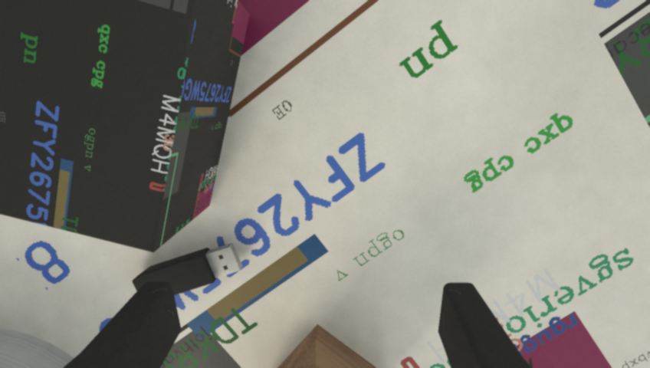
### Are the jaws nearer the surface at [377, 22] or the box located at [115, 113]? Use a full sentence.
Of the surface at [377, 22] and the box located at [115, 113], the fingers are closer to the box located at [115, 113].

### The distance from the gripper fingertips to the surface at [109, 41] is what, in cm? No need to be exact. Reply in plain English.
Straight-line range from the fingertips to the surface at [109, 41]: 9 cm.

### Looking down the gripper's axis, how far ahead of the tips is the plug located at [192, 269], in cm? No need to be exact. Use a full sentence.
Along the gripper's pointing direction, the plug located at [192, 269] lies ahead of the fingertips by 4 cm.

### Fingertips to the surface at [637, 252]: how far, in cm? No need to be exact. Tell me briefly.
Distance from the fingertips to the surface at [637, 252]: 15 cm.

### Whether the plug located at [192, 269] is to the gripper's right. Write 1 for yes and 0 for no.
0

